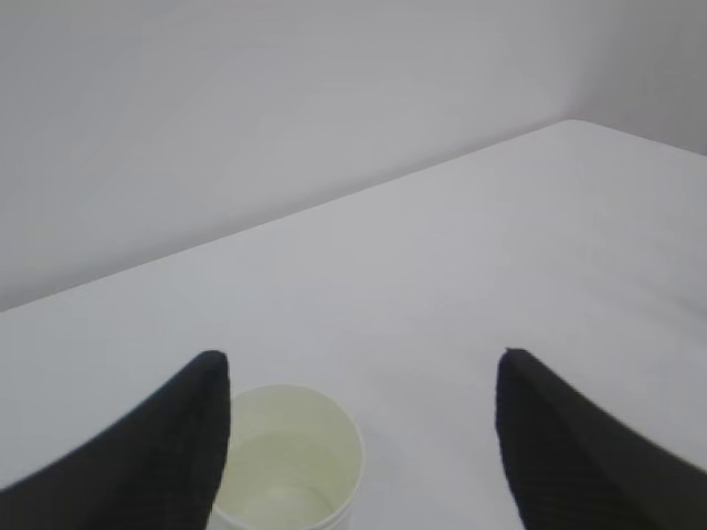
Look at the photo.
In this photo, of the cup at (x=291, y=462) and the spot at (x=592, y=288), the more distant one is the spot at (x=592, y=288).
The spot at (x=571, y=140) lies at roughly 30.8 in from the camera.
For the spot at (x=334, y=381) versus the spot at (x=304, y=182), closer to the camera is the spot at (x=334, y=381).
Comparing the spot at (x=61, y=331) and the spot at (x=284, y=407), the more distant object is the spot at (x=61, y=331).
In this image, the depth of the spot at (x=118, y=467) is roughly 2.9 in.
